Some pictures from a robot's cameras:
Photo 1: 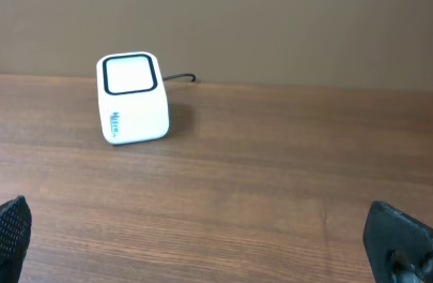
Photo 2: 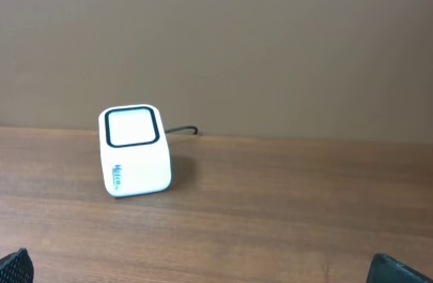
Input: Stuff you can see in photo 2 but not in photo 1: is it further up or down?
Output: up
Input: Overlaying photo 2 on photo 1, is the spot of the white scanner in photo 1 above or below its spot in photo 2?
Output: above
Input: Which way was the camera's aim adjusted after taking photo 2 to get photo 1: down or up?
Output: down
